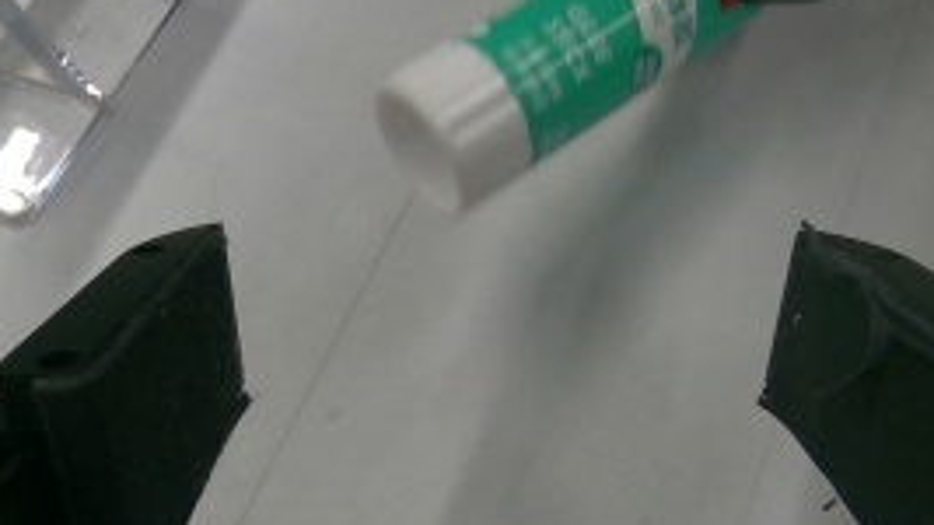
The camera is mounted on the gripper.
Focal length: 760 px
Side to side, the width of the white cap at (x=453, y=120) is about 2.2 cm.
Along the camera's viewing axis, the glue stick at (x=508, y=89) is 11.8 cm out.
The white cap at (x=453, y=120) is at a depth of 11.6 cm.
